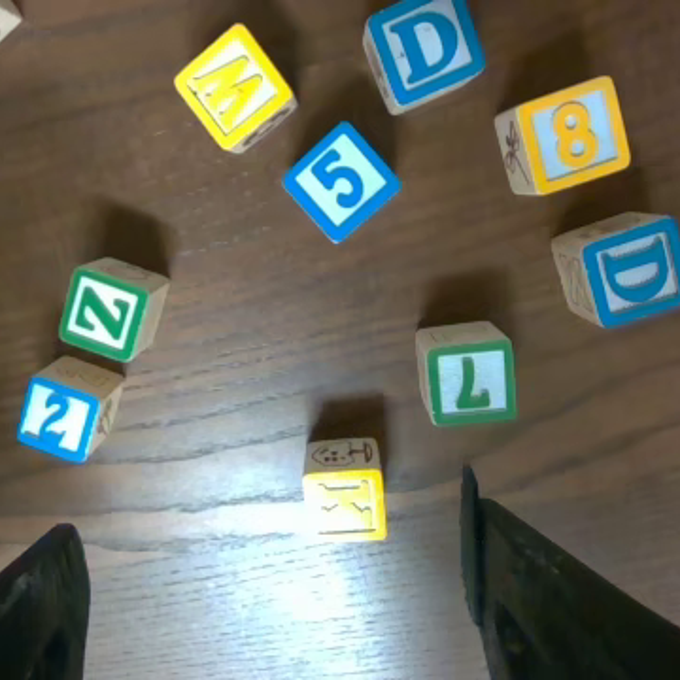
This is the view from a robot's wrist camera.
### Scanning the image left to right, which of the yellow cube at x=561, y=135 or the blue-lettered wooden cube at x=340, y=182 would the arm reach last?
the yellow cube

### If the photo were cut along a vertical line running between the yellow cube at x=561, y=135 and the blue-lettered wooden cube at x=340, y=182, which piece would hold the yellow cube at x=561, y=135, the left or right one?
right

